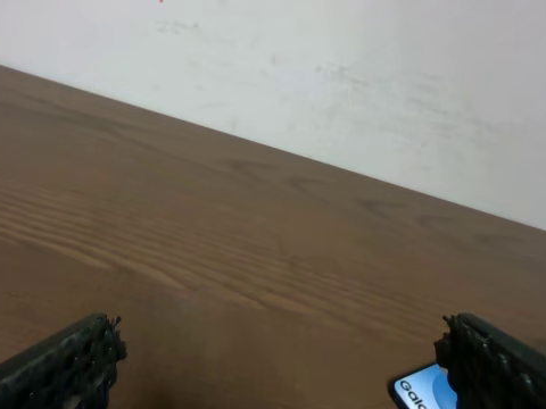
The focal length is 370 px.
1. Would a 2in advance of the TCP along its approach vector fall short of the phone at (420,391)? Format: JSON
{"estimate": true}
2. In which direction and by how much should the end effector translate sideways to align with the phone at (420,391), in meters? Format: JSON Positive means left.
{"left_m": -0.112}
